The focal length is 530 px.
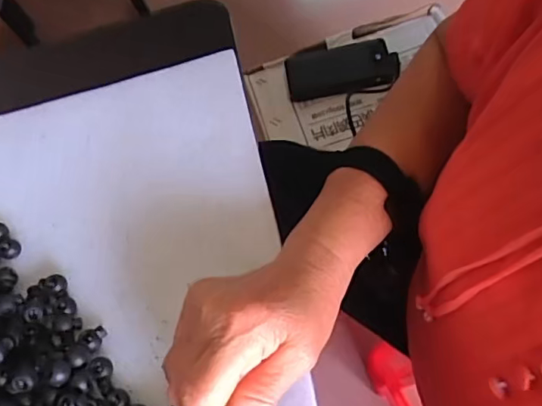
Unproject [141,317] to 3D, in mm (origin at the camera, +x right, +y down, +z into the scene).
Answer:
(-91, 80, 380)

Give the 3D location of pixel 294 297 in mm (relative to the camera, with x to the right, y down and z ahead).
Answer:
(13, 53, 298)

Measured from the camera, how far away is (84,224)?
42.0cm

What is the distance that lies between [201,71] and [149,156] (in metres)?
0.089

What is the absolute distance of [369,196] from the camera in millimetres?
359

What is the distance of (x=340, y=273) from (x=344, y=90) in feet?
1.667

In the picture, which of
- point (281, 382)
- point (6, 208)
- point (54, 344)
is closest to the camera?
point (281, 382)

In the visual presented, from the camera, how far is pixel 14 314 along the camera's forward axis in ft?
1.246

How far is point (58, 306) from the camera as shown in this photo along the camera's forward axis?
38.0 cm

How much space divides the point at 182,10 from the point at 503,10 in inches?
12.83

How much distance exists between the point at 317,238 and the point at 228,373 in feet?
0.345

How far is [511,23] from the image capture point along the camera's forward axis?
0.881ft

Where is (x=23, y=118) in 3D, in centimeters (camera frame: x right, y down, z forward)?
(-21.9, -7.5, 47.7)

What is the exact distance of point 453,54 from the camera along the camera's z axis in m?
0.371

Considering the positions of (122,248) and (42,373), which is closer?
(42,373)

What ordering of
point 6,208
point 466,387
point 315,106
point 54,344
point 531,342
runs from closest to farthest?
1. point 531,342
2. point 466,387
3. point 54,344
4. point 6,208
5. point 315,106

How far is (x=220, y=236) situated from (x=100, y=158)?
13.0 centimetres

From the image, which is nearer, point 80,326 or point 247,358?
point 247,358

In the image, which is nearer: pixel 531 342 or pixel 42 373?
pixel 531 342

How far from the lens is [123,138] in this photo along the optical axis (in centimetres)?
44.6

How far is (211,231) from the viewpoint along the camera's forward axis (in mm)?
399

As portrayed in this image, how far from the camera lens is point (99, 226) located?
0.418 m

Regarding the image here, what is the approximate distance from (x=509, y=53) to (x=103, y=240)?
1.007ft
